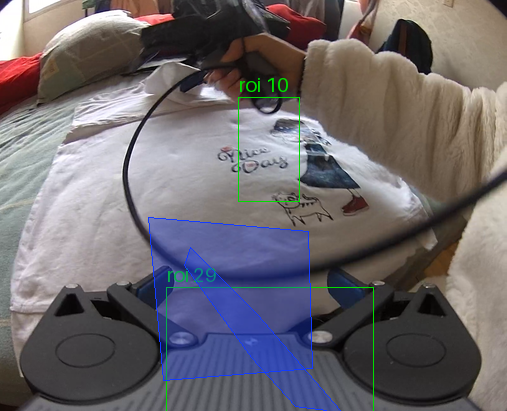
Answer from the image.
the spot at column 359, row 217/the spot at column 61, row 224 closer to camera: the spot at column 61, row 224
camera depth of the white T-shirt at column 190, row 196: 215 millimetres
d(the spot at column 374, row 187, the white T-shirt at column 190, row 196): 213 millimetres
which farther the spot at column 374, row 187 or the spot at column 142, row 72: the spot at column 142, row 72
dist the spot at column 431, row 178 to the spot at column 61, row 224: 374 millimetres
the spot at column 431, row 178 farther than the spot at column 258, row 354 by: 139 millimetres
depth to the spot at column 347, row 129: 222 millimetres
